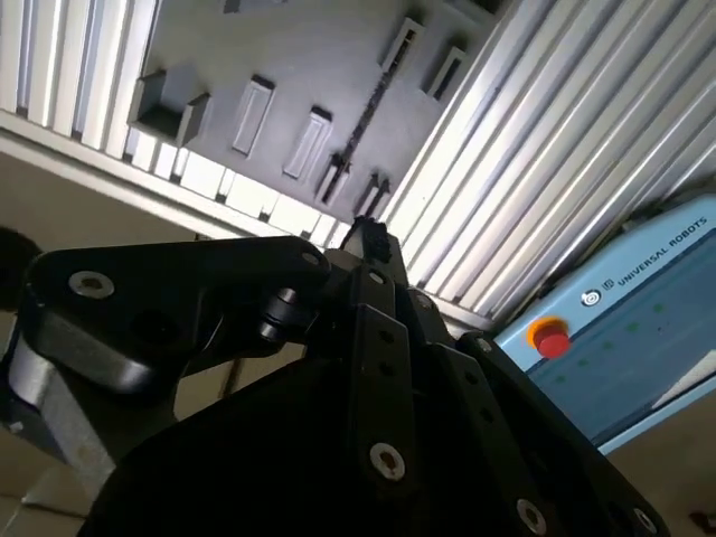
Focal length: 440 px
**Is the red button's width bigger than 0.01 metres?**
Yes

